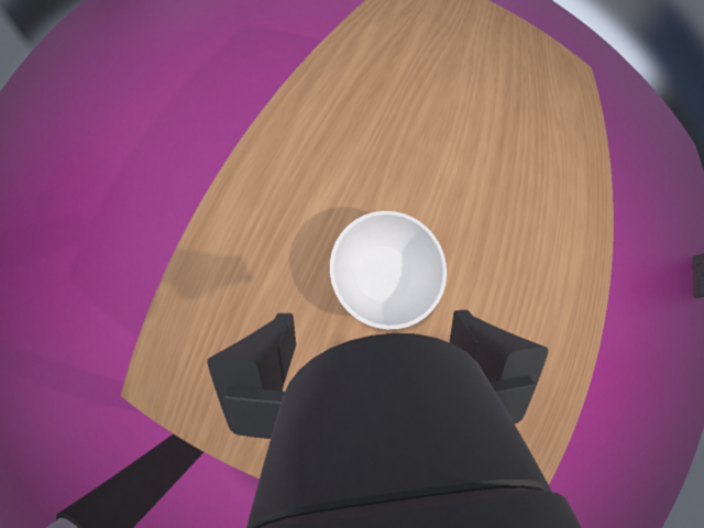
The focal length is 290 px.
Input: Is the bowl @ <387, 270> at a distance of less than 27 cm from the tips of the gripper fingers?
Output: Yes
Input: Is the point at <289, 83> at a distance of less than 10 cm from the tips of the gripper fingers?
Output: No
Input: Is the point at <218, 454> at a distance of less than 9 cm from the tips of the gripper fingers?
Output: No
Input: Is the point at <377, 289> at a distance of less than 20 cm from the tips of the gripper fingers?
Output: Yes
